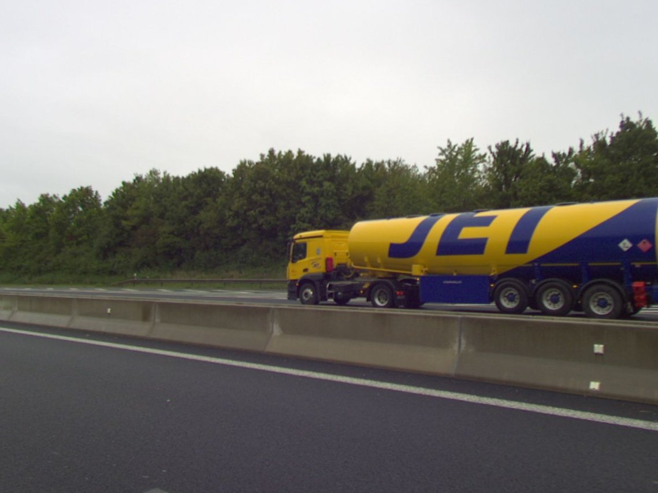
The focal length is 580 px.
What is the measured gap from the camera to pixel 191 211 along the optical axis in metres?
60.3

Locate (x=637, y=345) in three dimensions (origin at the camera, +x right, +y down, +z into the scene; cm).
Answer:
(338, 106, 645)

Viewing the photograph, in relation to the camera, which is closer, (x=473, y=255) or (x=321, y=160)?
(x=473, y=255)

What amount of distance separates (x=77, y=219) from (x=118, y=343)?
72.0 metres

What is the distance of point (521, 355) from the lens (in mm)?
7205

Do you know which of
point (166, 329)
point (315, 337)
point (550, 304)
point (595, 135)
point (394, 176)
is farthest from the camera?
point (394, 176)

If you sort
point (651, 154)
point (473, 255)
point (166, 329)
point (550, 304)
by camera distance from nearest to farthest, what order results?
point (166, 329)
point (550, 304)
point (473, 255)
point (651, 154)

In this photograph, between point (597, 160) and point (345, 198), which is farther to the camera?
point (345, 198)

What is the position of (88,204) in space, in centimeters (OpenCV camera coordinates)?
(-3122, -538, 7370)

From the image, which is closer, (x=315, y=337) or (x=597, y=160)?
(x=315, y=337)

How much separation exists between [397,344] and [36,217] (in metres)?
81.8

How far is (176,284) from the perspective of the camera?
5355 cm

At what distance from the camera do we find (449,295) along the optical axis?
19.7 meters

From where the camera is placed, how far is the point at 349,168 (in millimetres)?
56837

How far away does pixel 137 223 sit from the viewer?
6372cm

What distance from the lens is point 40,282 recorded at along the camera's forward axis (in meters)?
70.9

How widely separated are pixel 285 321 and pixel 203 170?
182ft

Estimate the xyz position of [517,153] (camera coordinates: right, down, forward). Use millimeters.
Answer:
(15054, -7261, 47172)

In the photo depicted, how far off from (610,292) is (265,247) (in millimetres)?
40884

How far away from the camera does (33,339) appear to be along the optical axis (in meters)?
12.5

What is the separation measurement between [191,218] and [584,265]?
48087 millimetres

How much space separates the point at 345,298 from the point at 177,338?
11.2 m

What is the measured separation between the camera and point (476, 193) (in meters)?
53.4
